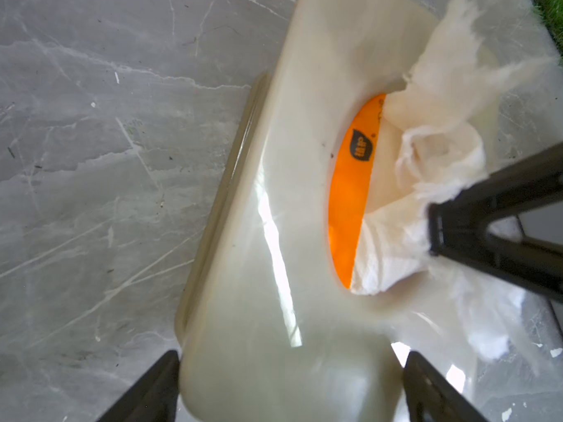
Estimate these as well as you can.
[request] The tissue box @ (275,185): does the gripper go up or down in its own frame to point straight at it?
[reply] Up
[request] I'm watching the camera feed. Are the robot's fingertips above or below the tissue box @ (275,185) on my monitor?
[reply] Below
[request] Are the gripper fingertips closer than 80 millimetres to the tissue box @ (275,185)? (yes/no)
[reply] Yes
